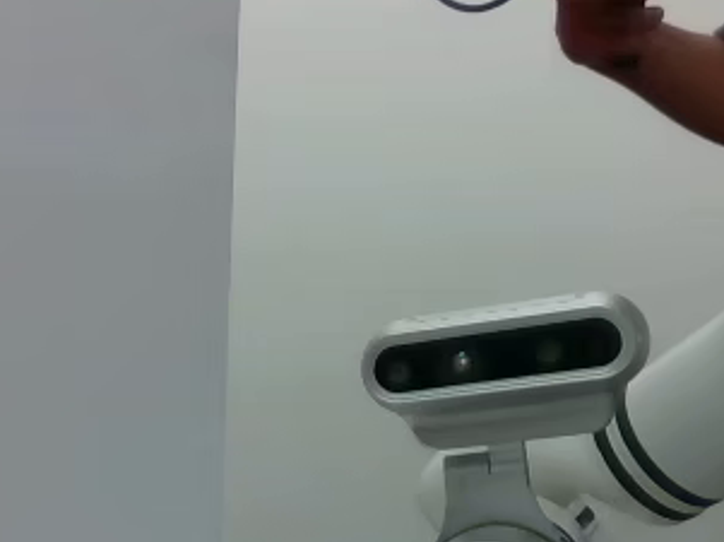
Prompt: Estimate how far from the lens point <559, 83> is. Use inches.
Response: about 77.7 inches

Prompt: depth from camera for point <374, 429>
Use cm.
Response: about 193.5 centimeters

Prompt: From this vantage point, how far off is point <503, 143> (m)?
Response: about 1.961 meters

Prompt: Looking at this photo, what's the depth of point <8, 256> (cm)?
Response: about 83.6 centimeters

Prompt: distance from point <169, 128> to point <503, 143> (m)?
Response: about 1.152 meters

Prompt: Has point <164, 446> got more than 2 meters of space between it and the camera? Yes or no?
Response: no

